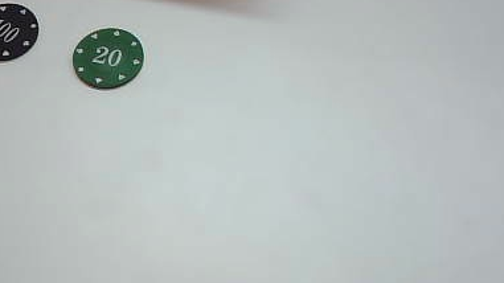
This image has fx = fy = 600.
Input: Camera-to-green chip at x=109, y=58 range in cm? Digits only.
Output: 32.5
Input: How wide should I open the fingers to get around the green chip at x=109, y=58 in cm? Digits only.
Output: 4.0
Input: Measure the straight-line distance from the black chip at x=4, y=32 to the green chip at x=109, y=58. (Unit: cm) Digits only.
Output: 6.3
